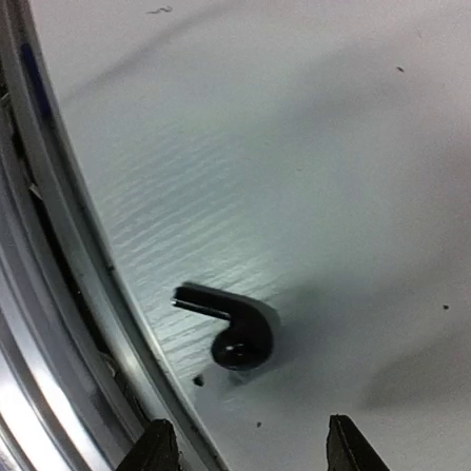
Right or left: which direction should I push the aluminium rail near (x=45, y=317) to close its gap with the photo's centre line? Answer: Right.
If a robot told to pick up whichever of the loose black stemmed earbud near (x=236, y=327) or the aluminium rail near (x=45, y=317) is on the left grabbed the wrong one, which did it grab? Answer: The loose black stemmed earbud.
